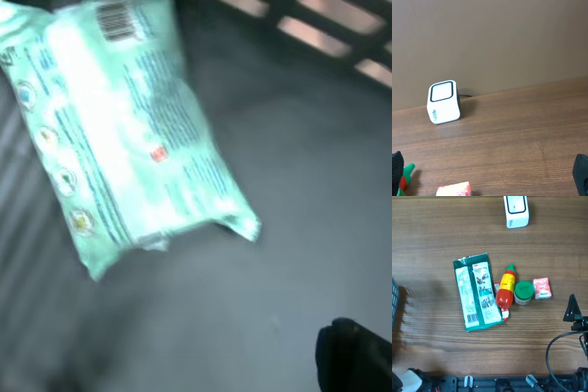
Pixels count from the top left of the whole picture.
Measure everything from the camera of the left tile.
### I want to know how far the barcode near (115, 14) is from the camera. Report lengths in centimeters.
16.1 centimetres.

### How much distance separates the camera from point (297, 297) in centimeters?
20.9 centimetres.

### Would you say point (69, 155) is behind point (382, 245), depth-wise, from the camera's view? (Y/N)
N.

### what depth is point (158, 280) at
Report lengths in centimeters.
20.4 centimetres.

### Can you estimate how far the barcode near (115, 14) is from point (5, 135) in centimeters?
7.6 centimetres.

